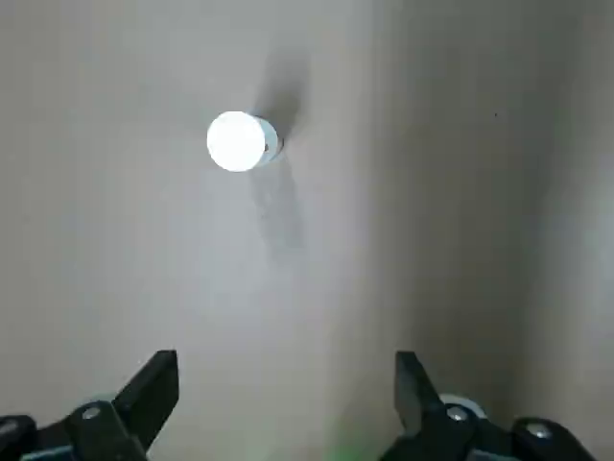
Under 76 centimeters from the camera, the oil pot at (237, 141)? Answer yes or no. Yes
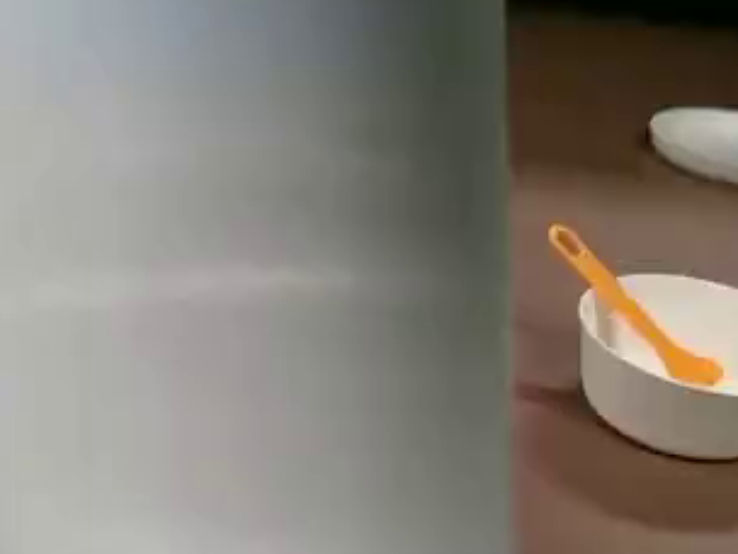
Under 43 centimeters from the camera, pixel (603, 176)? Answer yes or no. No
